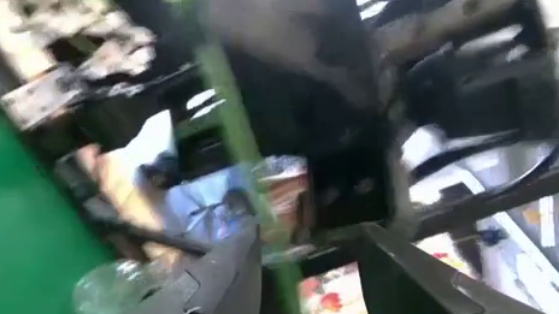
Operator: What is the distance between the point at (274, 5) and the point at (392, 252), measured point to point? Answer in centimeters. Answer in JSON.
Robot: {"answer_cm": 10.4}
Operator: What is the distance between the point at (535, 3) and the point at (124, 264), measured point to point? Answer in centimeters. Answer in JSON.
Robot: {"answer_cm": 54.3}
Operator: What is the distance between the point at (309, 15) and the point at (254, 240), measured point to point? Answer in centimeters. Answer in JSON.
Robot: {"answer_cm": 10.2}
Operator: Give the depth of the point at (254, 240) relative to the camera. Answer in centimeters. Answer in JSON.
Robot: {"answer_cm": 9.1}
Operator: Out of the point at (84, 290) and the point at (392, 252), which one is the farther away? Answer in JSON.
Robot: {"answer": "point at (84, 290)"}
Operator: Estimate the camera's range to the point at (274, 5). Answer in centimeters. Answer in JSON.
Robot: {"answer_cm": 14.8}
Operator: What depth does the camera see the point at (535, 3) at? Answer in centimeters. Answer in JSON.
Robot: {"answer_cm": 15.0}
